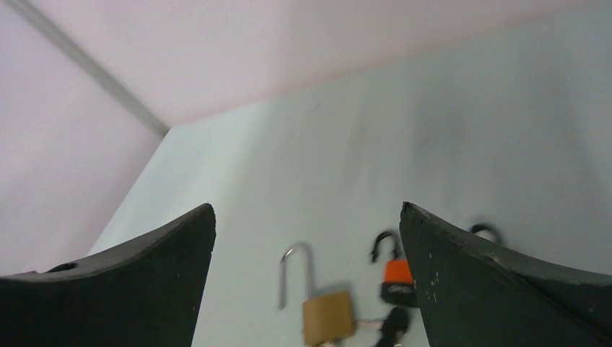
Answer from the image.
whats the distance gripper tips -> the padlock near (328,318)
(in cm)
About 22.4 cm
